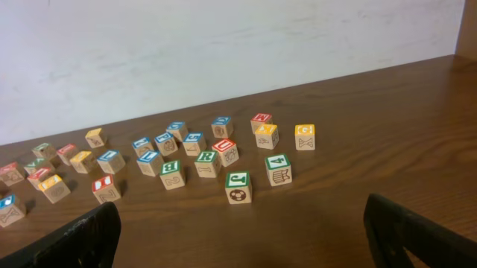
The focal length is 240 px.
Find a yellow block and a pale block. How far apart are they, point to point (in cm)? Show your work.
Yellow block: pixel (303, 129), depth ~ 38.5 cm
Pale block: pixel (207, 164), depth ~ 36.2 cm
Offset in the image plane ~ 15.9 cm
Depth offset = 38.5 - 36.2 = 2.3 cm
Total distance = sqrt(offset in the image plane**2 + depth offset**2) = sqrt(15.9**2 + 2.3**2) = 16.1 cm
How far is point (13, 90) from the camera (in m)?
0.58
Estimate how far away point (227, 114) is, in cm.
55.5
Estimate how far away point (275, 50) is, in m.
0.57
